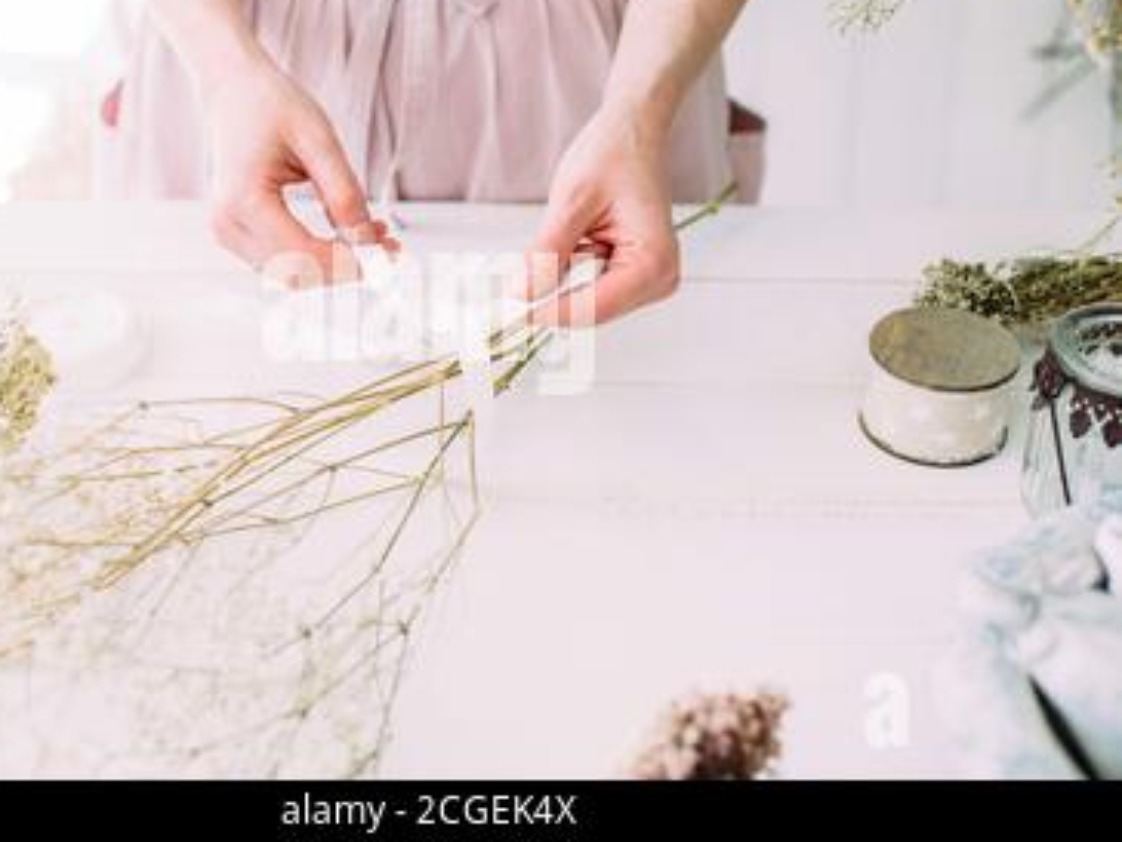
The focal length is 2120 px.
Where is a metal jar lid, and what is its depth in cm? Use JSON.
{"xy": [944, 350], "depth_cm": 101.7}
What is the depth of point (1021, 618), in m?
0.89
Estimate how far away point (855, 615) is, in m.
0.97
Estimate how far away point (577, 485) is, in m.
1.03
